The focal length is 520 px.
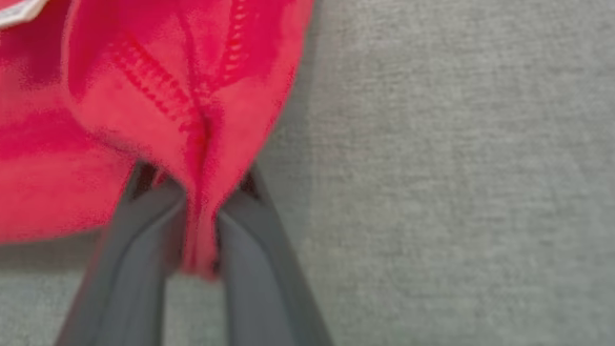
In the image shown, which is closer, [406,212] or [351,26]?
[406,212]

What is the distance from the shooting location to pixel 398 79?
14.5 centimetres

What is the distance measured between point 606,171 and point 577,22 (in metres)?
0.043

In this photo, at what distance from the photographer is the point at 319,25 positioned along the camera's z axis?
155mm

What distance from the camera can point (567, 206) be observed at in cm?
12.8

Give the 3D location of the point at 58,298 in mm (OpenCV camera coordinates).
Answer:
(-66, 34, 131)

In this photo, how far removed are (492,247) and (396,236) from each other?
0.020 meters

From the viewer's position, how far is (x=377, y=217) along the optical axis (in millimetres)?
131

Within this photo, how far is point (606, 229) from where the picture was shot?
12.5cm

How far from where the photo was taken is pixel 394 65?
147 millimetres

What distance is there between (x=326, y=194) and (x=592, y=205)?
5.7cm

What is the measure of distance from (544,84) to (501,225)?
40 mm

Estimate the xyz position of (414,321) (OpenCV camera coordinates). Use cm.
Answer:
(2.2, 3.1, 12.1)

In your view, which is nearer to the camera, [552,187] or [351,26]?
[552,187]

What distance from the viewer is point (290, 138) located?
0.141 metres

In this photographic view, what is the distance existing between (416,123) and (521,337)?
0.171 ft

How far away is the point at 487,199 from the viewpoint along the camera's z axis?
130mm

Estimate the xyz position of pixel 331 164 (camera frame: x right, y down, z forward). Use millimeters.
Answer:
(6, -3, 138)

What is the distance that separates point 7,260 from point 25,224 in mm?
14

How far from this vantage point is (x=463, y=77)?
5.65 inches

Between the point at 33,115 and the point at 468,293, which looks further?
the point at 33,115
